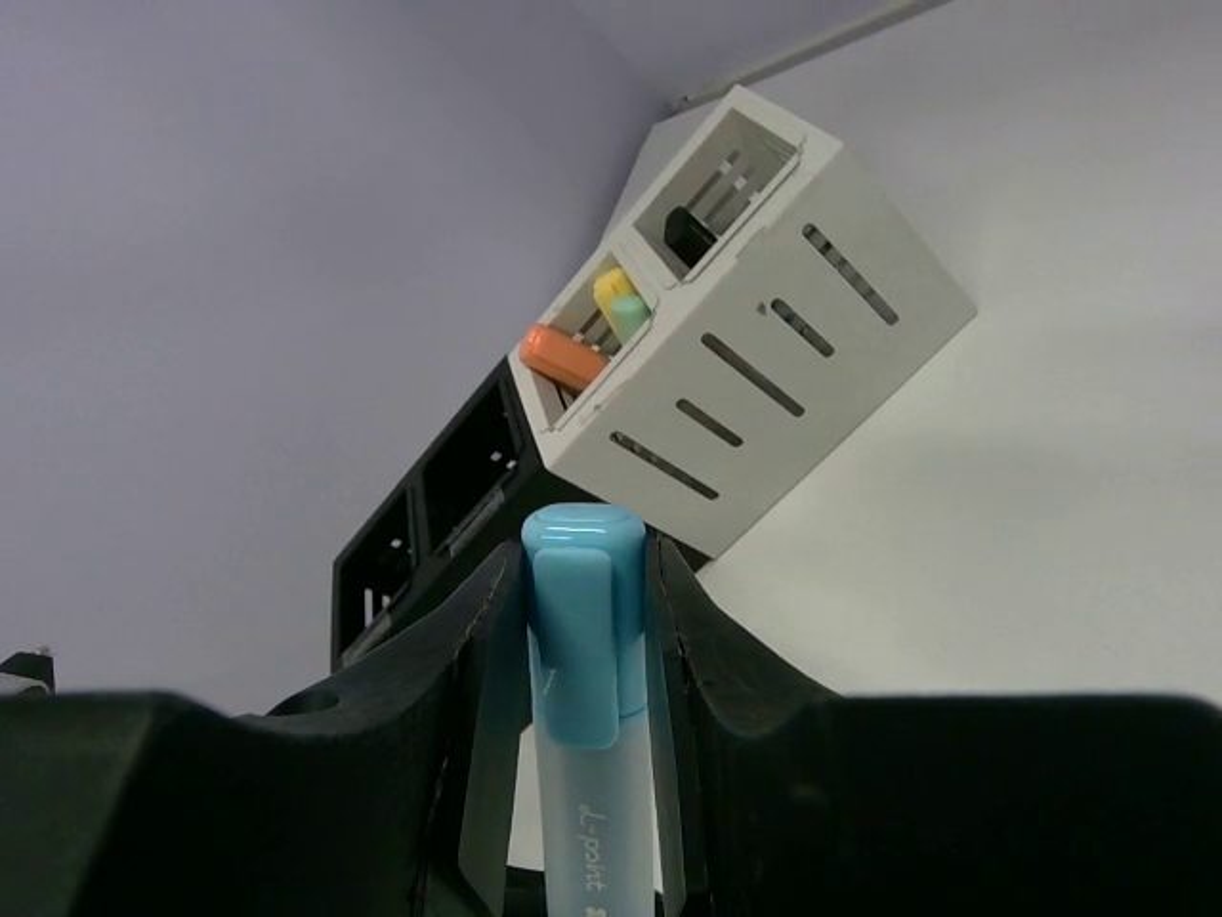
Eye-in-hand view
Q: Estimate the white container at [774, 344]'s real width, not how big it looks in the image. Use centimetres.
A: 18.6 centimetres.
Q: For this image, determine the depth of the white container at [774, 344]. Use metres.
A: 0.347 metres.
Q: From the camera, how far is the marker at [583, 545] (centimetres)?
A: 13.3 centimetres.
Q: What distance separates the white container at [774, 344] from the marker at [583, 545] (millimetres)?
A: 238 millimetres.
